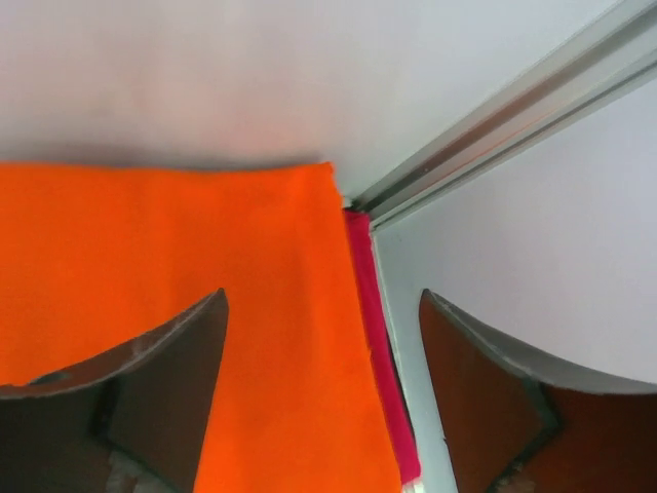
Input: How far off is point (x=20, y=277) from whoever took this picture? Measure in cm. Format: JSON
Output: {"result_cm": 19.2}
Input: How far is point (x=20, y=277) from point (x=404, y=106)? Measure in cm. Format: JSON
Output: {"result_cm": 22.0}
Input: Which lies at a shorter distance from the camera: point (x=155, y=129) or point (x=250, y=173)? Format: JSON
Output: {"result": "point (x=155, y=129)"}
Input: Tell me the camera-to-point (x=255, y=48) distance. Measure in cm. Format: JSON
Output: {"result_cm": 16.6}
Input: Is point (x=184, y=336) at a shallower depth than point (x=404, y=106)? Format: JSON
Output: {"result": true}
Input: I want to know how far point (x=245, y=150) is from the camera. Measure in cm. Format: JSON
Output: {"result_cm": 24.9}
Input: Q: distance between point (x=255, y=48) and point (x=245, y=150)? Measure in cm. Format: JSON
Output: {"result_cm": 8.8}
